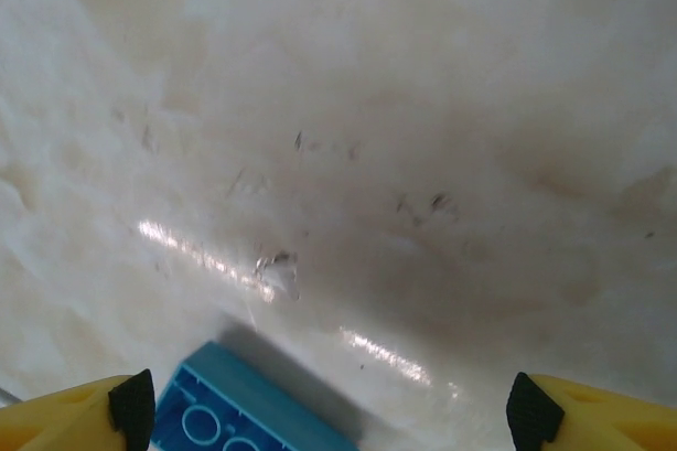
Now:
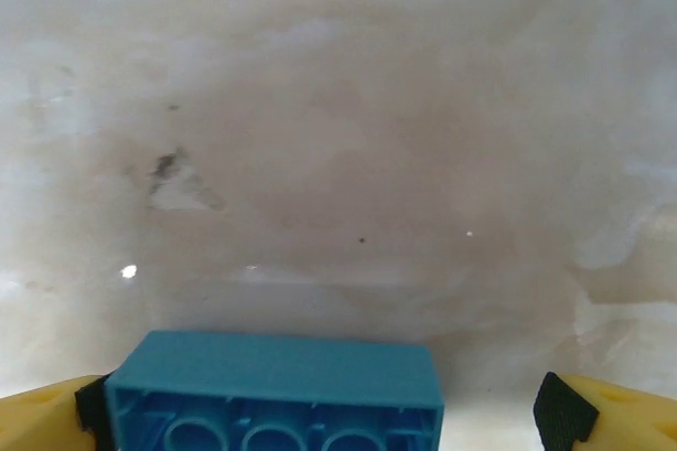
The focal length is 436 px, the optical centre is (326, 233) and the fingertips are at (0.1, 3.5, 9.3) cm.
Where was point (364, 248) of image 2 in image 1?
[360, 373]
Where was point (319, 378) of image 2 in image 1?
[292, 431]
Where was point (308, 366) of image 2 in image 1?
[289, 420]
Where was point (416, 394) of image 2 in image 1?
out of view
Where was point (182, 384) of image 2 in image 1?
[218, 388]
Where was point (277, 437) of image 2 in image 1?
[247, 449]
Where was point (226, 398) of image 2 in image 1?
[238, 411]
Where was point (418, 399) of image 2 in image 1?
out of view
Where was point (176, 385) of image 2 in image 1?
[215, 386]
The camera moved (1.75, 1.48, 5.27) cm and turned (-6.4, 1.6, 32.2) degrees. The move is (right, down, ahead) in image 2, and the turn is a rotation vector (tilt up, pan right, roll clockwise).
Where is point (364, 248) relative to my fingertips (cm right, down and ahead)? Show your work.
In image 1: (360, 373)
Lens distortion: small
Corrected for the turn = (360, 373) rotated by (6.4, -1.6, -32.2) degrees = (402, 288)
Shift in y = 288 - 248 = 40 px
Pixels from centre = 288 - 233 = 55 px
Depth = (focal length * move down - pixels from centre * move ahead) / shift = (436 * 1.48 - 55 * 5.27) / 40 = (645.28 - 289.85) / 40 = 355.43 / 40 = 8.9 cm
Right of the camera = (x - centre x) * depth / focal length = (364 - 326) * 8.9 / 436 = 0.8 cm
Down from the camera = (y - centre y) * depth / focal length = (248 - 233) * 8.9 / 436 = 0.3 cm
From the fingertips = (right, down, depth) - fingertips = (0.8, 0.3, 8.9) - (0.1, 3.5, 9.3) = (0.7, -3.2, -0.4) cm
Between the fingers? no
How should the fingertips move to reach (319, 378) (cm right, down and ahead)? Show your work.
In image 1: (292, 431)
Lens distortion: small
Corrected for the turn = (292, 431) rotated by (6.4, -1.6, -32.2) degrees = (375, 369)
Shift in x = 375 - 319 = 56 px
Pixels from centre = 375 - 326 = 49 px
Depth = (focal length * move right - pixels from centre * move ahead) / shift = (436 * 1.75 - 49 * 5.27) / 56 = (763 - 258.23) / 56 = 504.77 / 56 = 9.0 cm
Right of the camera = (x - centre x) * depth / focal length = (319 - 326) * 9.0 / 436 = -0.1 cm
Down from the camera = (y - centre y) * depth / focal length = (378 - 233) * 9.0 / 436 = 3.0 cm
From the fingertips = (right, down, depth) - fingertips = (-0.1, 3.0, 9.0) - (0.1, 3.5, 9.3) = (-0.2, -0.5, -0.3) cm
Between the fingers? yes
